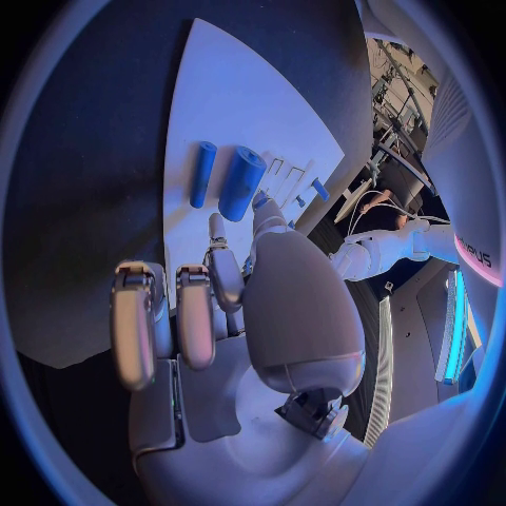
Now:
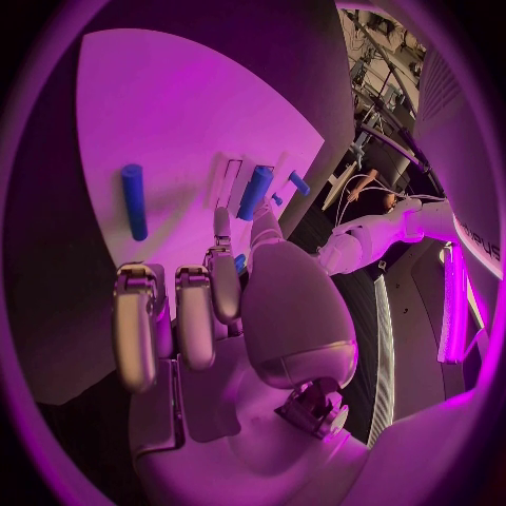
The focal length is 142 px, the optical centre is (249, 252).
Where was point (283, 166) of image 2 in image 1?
[309, 171]
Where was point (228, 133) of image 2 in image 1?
[275, 136]
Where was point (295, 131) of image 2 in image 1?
[322, 143]
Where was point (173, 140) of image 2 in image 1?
[238, 132]
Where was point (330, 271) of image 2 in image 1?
[340, 275]
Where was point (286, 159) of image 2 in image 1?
[312, 166]
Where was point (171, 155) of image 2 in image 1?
[234, 143]
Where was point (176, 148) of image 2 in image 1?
[239, 138]
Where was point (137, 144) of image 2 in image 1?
[213, 126]
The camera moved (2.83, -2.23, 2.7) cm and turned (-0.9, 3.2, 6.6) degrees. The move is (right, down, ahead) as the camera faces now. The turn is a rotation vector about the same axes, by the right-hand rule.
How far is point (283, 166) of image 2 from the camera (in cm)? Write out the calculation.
Match in image 1: (309, 171)
Lens distortion: too large to triangulate
Depth ≈ 20.9 cm
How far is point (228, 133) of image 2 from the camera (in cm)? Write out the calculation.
Match in image 1: (275, 136)
Lens distortion: too large to triangulate
Depth ≈ 10.9 cm
